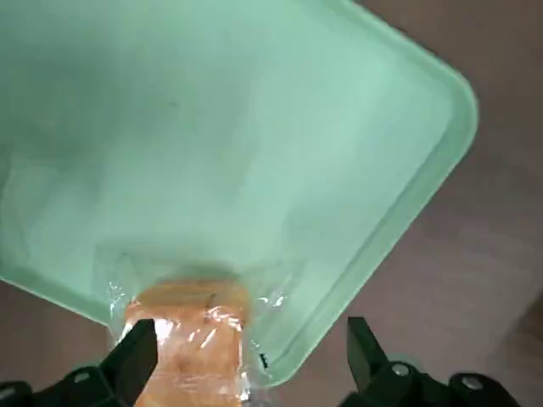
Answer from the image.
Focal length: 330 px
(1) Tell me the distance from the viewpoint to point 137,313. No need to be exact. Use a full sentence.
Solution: In camera coordinates, point 137,313 has a depth of 8 inches.
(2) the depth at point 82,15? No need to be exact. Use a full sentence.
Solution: Relative to the camera, point 82,15 sits at a depth of 7 inches.
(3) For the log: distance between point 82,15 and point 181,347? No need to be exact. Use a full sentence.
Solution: The direct distance between point 82,15 and point 181,347 works out to 8 inches.
